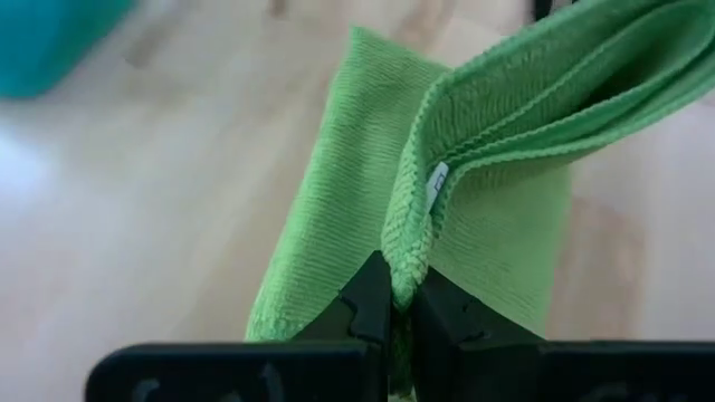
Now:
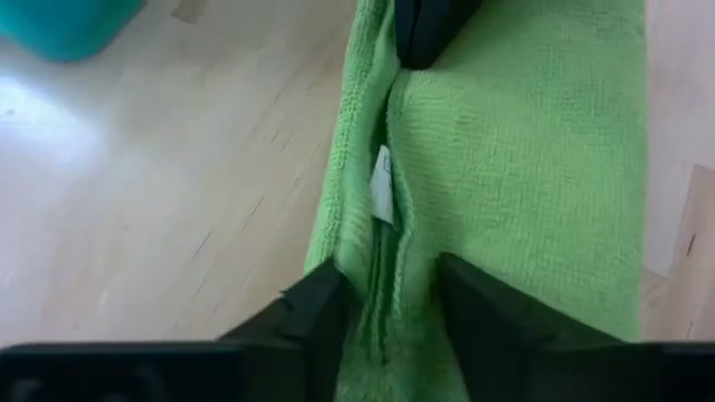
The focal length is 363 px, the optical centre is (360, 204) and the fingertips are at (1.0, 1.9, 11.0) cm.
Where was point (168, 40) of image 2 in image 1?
[119, 82]
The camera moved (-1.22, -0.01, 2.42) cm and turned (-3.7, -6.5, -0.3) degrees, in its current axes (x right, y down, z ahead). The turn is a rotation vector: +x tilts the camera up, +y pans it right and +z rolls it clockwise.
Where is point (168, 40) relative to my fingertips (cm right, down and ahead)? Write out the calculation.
Same point in image 1: (119, 82)
Lens distortion: small
With the camera's turn undone = (119, 82) rotated by (3.7, 6.5, 0.3) degrees = (170, 63)
Disparity in y = 63 - 40 = 23 px
Pixels from centre = 63 - 204 = -141 px
Depth = (focal length × move down - pixels from centre × move ahead) / disparity = (363 × (-0.01) - (-141) × 2.42) / 23 = (-3.63 - (-341.22)) / 23 = 337.59 / 23 = 14.7 cm
Right of the camera = (x - centre x) × depth / focal length = (168 - 360) × 14.7 / 363 = -7.8 cm
Down from the camera = (y - centre y) × depth / focal length = (40 - 204) × 14.7 / 363 = -6.6 cm
From the fingertips = (right, down, depth) - fingertips = (-7.8, -6.6, 14.7) - (1.0, 1.9, 11.0) = (-8.8, -8.5, 3.7) cm
Between the fingers? no
